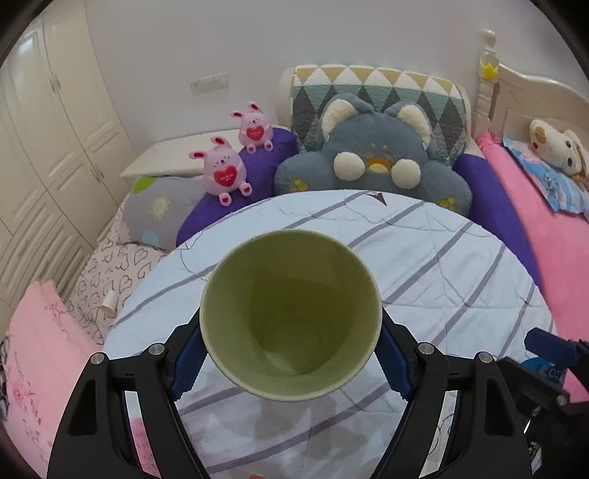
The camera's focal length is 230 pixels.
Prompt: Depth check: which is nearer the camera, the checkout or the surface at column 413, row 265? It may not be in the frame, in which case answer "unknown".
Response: unknown

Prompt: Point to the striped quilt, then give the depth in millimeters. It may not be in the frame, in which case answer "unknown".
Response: column 442, row 265, 198 millimeters

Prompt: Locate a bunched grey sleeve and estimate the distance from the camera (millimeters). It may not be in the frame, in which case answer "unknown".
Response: unknown

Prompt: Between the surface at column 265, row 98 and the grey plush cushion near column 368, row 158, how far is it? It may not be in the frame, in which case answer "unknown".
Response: distance from the grey plush cushion near column 368, row 158 to the surface at column 265, row 98 is roughly 646 millimeters

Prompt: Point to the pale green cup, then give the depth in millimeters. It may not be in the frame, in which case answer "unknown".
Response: column 291, row 313, 155 millimeters

